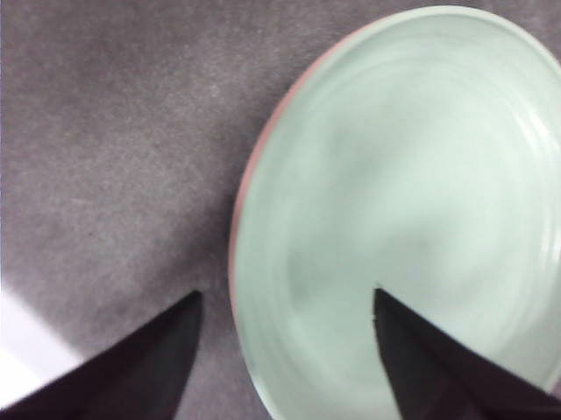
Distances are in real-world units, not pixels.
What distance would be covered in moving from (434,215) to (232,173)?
105 mm

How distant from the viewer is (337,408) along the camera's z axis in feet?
0.601

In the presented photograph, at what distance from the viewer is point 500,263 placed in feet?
0.720

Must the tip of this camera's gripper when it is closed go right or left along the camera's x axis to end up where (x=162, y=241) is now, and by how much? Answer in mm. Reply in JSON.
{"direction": "left", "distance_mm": 54}

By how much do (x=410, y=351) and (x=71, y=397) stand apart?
0.071 m

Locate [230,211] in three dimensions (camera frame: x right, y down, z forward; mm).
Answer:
(-25, 1, 174)

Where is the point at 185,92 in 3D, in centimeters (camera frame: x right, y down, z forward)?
(-4.2, -4.8, 16.4)

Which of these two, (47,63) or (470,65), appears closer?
(47,63)

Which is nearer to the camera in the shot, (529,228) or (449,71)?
(449,71)

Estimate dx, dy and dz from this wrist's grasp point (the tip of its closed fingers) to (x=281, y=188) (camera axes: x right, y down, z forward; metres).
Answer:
(-0.003, -0.038, 0.041)

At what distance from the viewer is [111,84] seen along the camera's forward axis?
0.512 ft

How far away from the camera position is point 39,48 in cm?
14.7

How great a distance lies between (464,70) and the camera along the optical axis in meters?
0.188

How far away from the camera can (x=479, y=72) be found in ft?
0.624

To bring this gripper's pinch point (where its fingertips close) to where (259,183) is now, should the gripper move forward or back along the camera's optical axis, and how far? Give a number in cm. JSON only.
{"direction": "forward", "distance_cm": 2.8}

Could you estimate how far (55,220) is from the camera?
0.509ft

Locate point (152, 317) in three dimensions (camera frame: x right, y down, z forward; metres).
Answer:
(-0.058, 0.047, 0.170)

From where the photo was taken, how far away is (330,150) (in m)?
0.175

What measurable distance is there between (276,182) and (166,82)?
0.061 m

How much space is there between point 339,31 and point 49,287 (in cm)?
16.5

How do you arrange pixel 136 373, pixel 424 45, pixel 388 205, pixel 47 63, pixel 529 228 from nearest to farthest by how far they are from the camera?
pixel 136 373 → pixel 47 63 → pixel 424 45 → pixel 388 205 → pixel 529 228

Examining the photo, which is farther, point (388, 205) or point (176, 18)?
point (388, 205)

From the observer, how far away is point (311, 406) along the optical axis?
17.4cm

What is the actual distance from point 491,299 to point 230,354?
0.144m

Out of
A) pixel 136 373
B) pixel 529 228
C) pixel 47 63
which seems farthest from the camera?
pixel 529 228

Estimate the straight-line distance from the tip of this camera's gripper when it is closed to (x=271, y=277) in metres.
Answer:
0.047

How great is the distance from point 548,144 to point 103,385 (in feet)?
0.748
